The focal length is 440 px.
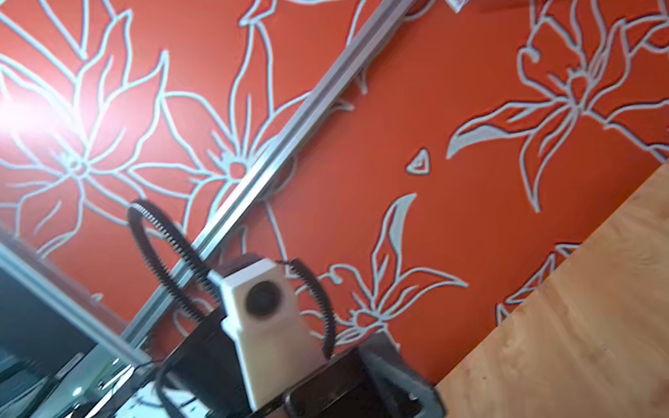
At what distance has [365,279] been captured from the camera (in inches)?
29.45

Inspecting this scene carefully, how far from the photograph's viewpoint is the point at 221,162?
765 millimetres

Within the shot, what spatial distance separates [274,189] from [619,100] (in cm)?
55.5

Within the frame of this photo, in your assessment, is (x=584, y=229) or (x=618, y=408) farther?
(x=584, y=229)

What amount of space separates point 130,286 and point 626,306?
0.779m

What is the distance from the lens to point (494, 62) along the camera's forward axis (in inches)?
25.42

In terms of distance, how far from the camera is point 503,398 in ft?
1.662

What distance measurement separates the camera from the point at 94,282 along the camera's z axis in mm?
853

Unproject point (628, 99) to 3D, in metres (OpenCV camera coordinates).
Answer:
(0.448, -0.159, 0.611)

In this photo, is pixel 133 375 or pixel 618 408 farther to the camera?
pixel 133 375

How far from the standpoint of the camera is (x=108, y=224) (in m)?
0.827

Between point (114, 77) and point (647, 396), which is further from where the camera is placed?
point (114, 77)

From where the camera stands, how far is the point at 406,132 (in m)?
0.692

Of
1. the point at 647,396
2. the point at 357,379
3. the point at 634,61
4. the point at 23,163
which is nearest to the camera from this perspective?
the point at 357,379

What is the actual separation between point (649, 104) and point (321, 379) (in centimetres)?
65.1

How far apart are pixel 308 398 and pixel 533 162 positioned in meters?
0.555

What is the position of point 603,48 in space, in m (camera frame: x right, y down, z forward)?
(0.400, -0.225, 0.608)

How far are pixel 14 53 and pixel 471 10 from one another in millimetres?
682

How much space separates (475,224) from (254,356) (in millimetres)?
522

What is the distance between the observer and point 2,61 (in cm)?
80.8

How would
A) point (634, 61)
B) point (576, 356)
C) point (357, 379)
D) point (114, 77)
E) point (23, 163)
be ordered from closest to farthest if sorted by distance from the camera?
1. point (357, 379)
2. point (576, 356)
3. point (634, 61)
4. point (114, 77)
5. point (23, 163)

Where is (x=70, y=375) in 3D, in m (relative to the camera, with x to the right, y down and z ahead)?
(-0.510, 0.320, 0.991)

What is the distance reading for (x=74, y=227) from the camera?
0.841m
